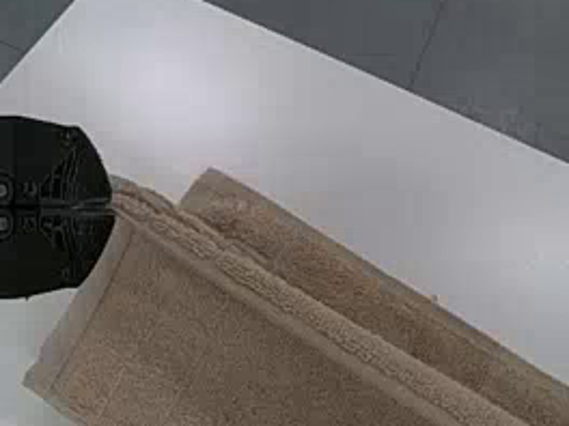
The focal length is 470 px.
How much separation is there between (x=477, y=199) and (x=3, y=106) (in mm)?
338

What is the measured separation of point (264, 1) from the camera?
146.5 centimetres

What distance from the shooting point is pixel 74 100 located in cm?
32.0

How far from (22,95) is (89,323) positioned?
173 mm

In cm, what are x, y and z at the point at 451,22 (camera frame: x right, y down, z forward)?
(54.5, -62.6, 153.3)

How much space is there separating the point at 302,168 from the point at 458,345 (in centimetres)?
15.1

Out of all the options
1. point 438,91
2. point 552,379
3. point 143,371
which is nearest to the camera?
point 143,371

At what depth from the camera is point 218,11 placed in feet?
1.201

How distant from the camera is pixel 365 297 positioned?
0.960ft

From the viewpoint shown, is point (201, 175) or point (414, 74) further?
point (414, 74)

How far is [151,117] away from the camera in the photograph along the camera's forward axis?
324 millimetres

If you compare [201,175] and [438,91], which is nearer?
[201,175]

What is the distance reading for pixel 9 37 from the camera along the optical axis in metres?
1.306

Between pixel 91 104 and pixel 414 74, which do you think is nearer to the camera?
pixel 91 104

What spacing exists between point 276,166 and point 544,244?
7.68 inches

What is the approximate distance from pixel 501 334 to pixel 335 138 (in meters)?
0.171

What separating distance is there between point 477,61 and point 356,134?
1.336 m

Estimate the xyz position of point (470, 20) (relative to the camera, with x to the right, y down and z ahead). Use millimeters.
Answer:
(614, -638, 1547)

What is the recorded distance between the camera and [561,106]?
1.455 metres

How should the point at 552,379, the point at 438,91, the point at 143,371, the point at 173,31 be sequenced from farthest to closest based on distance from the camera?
1. the point at 438,91
2. the point at 173,31
3. the point at 552,379
4. the point at 143,371

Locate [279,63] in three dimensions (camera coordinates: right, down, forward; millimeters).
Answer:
(-5, -115, 356)

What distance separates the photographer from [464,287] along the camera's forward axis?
0.313 meters

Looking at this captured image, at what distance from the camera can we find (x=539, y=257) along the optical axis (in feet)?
1.079
